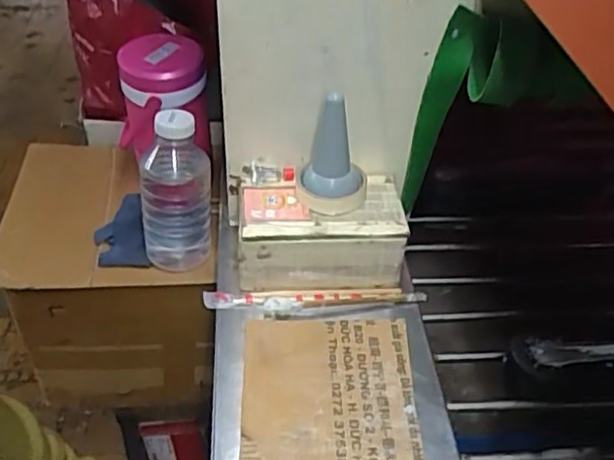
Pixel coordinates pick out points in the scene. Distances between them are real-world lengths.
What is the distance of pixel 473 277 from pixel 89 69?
28.91 inches

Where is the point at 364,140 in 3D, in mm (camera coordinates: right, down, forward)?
(72, -112, 809)

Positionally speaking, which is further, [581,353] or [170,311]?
[170,311]

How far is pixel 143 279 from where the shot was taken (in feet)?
2.966

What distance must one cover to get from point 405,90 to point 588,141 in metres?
0.381

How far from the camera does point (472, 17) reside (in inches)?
26.68

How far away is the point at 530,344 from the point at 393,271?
171mm

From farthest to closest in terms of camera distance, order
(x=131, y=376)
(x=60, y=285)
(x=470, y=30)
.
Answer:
(x=131, y=376) > (x=60, y=285) > (x=470, y=30)

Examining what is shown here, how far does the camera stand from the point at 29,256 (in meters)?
0.918

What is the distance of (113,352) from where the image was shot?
3.266 ft

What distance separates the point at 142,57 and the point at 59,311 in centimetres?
37.4

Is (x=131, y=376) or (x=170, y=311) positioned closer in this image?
(x=170, y=311)

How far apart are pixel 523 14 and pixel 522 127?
26.3 centimetres

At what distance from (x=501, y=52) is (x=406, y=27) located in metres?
0.102

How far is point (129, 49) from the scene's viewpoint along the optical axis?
90.7 centimetres

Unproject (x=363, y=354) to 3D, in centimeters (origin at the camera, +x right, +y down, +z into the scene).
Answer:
(6.2, 13.6, 70.5)

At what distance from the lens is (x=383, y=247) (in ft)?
2.450

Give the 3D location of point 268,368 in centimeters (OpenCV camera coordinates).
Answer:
(-4.1, 14.7, 68.9)

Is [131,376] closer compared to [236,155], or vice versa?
[236,155]

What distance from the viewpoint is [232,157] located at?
83.0 cm

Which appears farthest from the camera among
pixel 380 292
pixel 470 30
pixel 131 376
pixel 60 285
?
pixel 131 376

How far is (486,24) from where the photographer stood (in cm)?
67.2

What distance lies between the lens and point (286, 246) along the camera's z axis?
736 millimetres
